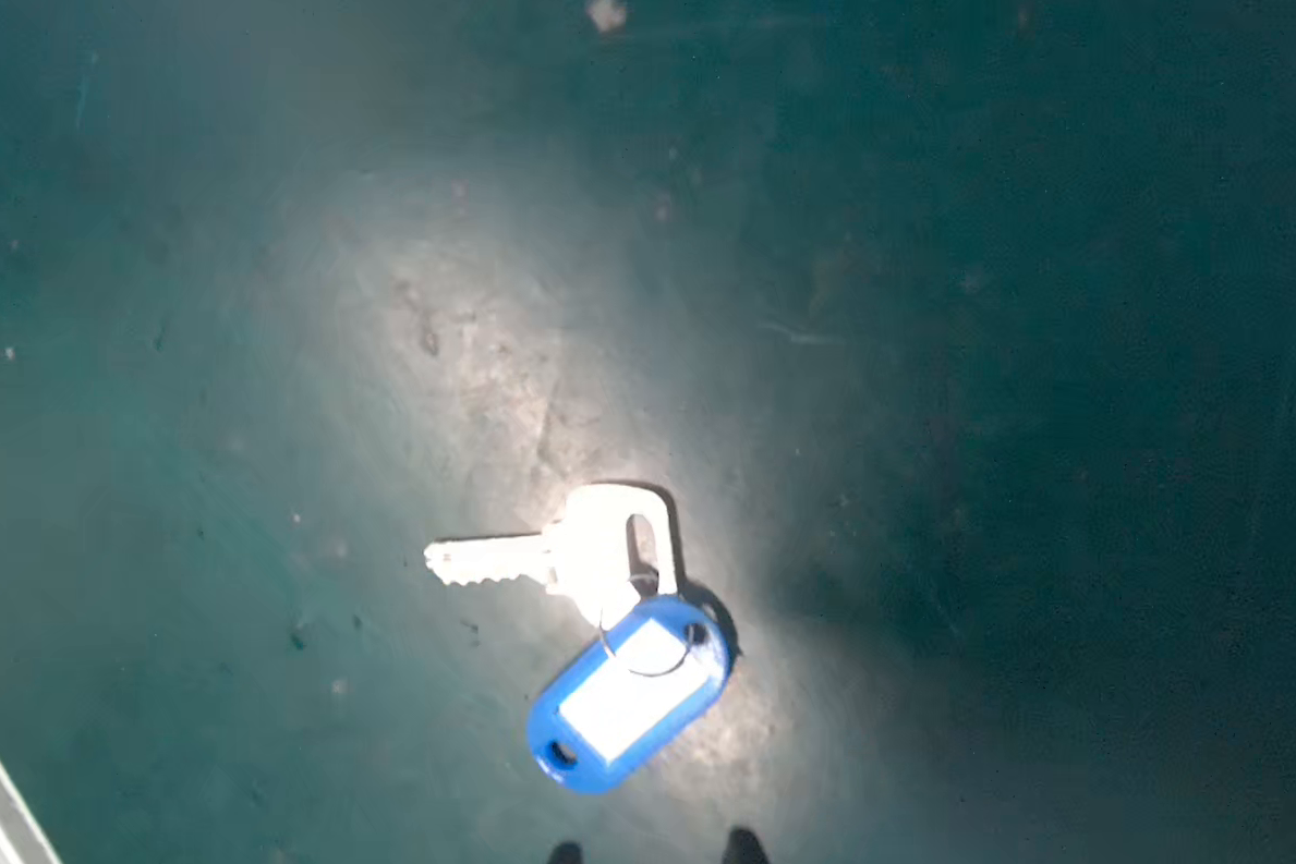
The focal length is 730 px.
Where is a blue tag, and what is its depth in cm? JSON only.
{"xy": [645, 680], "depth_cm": 13.2}
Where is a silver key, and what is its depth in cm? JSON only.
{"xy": [572, 557], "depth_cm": 13.8}
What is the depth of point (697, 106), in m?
0.12
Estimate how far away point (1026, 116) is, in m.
0.10
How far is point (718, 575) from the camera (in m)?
0.13
